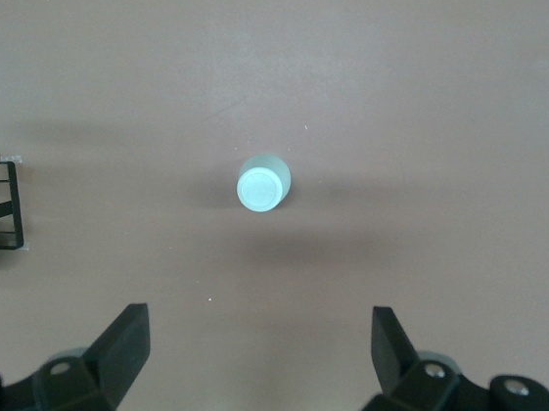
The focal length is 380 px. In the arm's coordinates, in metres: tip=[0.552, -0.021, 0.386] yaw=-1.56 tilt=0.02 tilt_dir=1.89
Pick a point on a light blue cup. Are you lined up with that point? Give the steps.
Light blue cup: pixel (263, 185)
Going straight down, the gripper lands at: (283, 193)
Error right in the picture ≈ -0.024 m
Error up in the picture ≈ 0.013 m
Picture right, in the arm's axes = (cos(yaw), sin(yaw)) = (cos(-1.56), sin(-1.56)) = (0.011, -1.000)
Picture up, in the arm's axes = (-sin(yaw), cos(yaw)) = (1.000, 0.011)
Move = error right * picture right + error up * picture up = -0.024 * (0.011, -1.000) + 0.013 * (1.000, 0.011) = (0.013, 0.024) m
New position = tip + move = (0.552, -0.021) + (0.013, 0.024) = (0.565, 0.003) m
Length of the move = sqrt(0.013^2 + 0.024^2) = 0.027 m
Lined up (within 0.02 m)? 0.027 >= 0.02, so no
